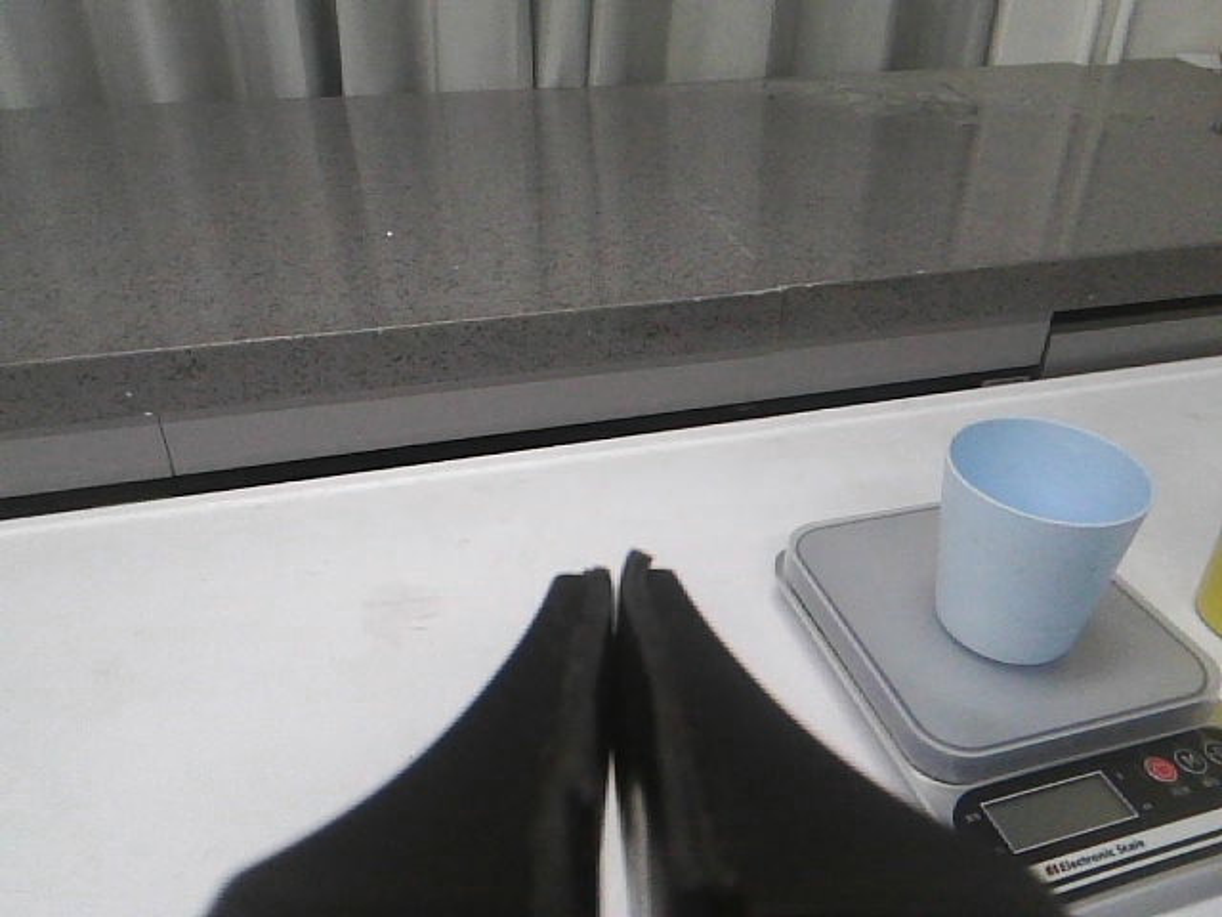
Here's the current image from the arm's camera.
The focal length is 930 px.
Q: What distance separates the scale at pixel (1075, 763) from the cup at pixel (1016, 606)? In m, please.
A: 0.06 m.
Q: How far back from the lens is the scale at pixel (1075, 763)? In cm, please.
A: 37 cm.
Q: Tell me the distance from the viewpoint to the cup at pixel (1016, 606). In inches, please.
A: 15 in.
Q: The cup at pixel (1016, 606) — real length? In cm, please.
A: 10 cm.
